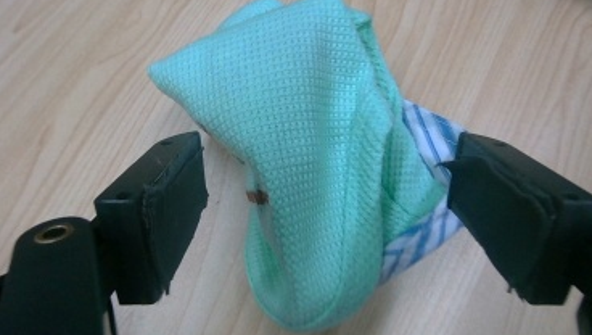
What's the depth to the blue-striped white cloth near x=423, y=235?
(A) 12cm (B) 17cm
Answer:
(A) 12cm
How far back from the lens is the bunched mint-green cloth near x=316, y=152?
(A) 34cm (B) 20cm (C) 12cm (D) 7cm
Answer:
(C) 12cm
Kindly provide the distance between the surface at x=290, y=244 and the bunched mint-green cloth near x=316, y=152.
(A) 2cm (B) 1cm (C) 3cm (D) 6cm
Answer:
(C) 3cm
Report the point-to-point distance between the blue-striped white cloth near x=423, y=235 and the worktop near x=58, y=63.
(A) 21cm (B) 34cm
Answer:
(A) 21cm
